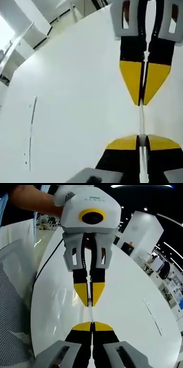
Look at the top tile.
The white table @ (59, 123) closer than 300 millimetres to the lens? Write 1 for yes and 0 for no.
0
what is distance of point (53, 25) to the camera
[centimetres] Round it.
About 442 centimetres.
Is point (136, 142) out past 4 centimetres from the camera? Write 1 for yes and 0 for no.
1
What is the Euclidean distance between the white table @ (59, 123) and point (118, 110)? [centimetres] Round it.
Best guess: 19 centimetres.
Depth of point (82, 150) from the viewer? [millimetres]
The depth is 296 millimetres.
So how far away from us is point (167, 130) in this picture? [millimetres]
I'd estimate 201 millimetres.
